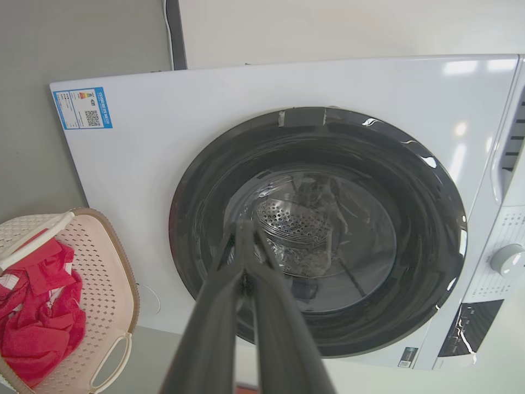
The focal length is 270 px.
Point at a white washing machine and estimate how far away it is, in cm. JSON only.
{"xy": [392, 160], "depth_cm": 40.0}
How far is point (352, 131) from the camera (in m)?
0.39
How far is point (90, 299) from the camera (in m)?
0.58
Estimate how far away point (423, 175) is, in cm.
38.7
